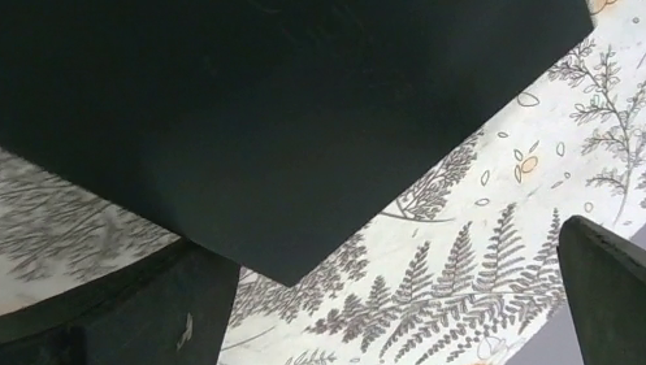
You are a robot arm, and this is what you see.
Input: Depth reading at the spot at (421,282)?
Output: 21.8 centimeters
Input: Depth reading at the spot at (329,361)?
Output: 22.9 centimeters
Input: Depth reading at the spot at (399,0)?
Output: 10.4 centimeters
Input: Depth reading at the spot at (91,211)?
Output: 13.9 centimeters
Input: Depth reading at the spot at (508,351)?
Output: 30.2 centimeters
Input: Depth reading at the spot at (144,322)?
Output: 10.0 centimeters
